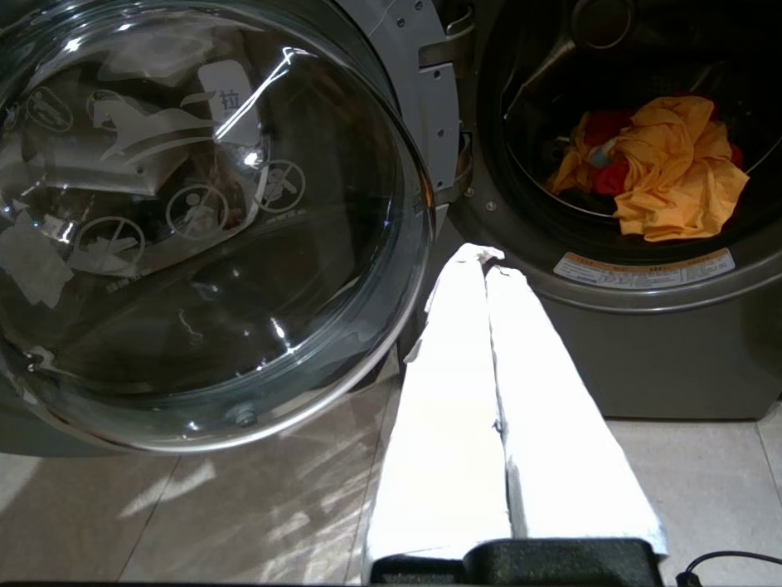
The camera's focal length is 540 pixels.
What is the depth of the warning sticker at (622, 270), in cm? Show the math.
Physical span ≈ 24.3 cm
Edges: (556, 272), (734, 267)
Apparent span = √((734 - 556)² + (272 - 267)²) = 178 px
Depth = focal length × physical span / apparent span = 540 × 24.3 / 178 = 73.7 cm
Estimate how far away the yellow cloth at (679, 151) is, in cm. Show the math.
Physical span ≈ 20.4 cm
Edges: (677, 97), (683, 238)
Apparent span = √((683 - 677)² + (238 - 97)²) = 141 px
Depth = focal length × physical span / apparent span = 540 × 20.4 / 141 = 78.1 cm
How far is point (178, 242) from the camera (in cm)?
45.6
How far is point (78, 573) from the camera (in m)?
0.812
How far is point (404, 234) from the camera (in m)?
0.481
